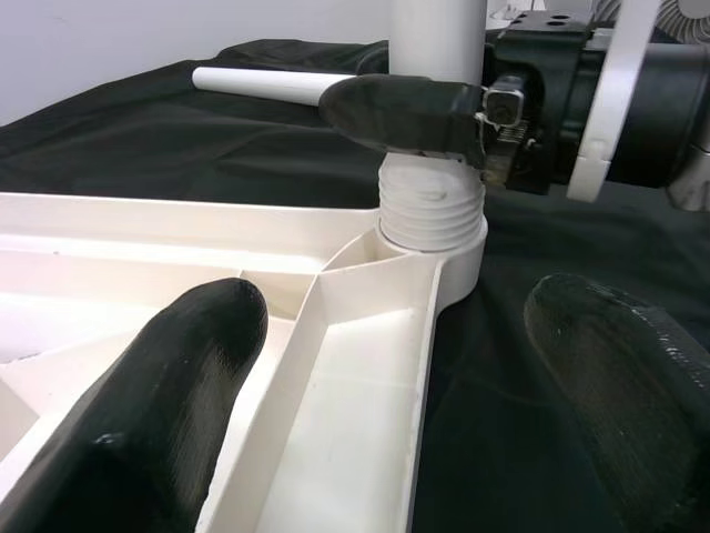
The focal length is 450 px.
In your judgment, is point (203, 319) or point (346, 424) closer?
point (203, 319)

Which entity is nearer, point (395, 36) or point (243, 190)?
point (395, 36)

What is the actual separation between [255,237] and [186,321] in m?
0.18

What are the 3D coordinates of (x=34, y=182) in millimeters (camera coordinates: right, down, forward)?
(-312, -80, 432)

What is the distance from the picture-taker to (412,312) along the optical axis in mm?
220

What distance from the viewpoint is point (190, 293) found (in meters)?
0.09

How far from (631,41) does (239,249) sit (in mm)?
203

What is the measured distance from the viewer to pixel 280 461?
17.6 centimetres

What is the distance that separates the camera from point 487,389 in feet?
0.67

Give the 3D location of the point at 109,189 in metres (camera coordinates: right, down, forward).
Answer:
(-0.221, -0.067, 0.398)

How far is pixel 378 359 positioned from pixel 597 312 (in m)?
0.13

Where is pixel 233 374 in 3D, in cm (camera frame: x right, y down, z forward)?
(-2.3, 2.0, 8.3)

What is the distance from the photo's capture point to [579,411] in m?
0.08

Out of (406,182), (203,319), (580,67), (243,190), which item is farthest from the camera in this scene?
(243,190)

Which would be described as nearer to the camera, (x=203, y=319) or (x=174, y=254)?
(x=203, y=319)

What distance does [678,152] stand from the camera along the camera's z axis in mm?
141

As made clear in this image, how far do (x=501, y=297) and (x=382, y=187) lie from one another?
3.64 inches

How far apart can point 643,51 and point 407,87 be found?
0.244 ft

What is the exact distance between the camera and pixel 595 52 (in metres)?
0.14

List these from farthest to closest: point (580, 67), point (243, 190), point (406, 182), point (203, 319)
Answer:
point (243, 190), point (406, 182), point (580, 67), point (203, 319)

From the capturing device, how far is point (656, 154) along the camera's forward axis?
14.3cm

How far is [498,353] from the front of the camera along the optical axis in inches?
8.62

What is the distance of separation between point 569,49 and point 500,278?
141mm
